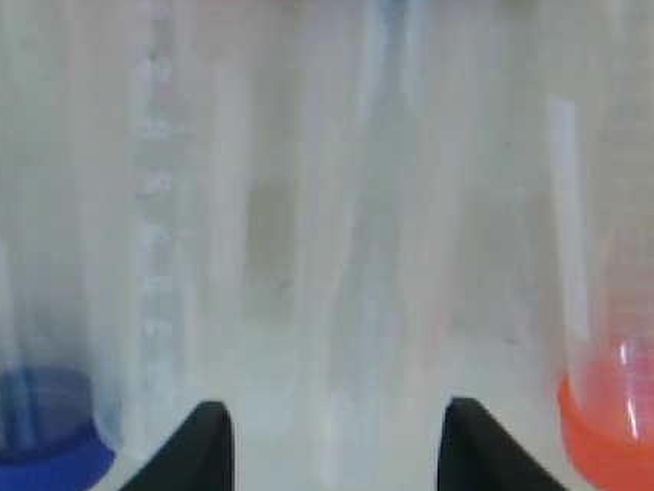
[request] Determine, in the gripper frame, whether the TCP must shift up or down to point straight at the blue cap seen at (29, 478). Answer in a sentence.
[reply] In the gripper's frame, the vertical direction toward the blue cap seen at (29, 478) is down.
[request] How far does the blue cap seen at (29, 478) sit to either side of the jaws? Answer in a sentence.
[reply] Measured left/right from the fingertips, the blue cap seen at (29, 478) sits 6.2cm left.
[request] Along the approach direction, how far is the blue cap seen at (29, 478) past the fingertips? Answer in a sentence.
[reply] The forward distance from the fingertips along the tool axis to the blue cap seen at (29, 478) is 2.7cm.
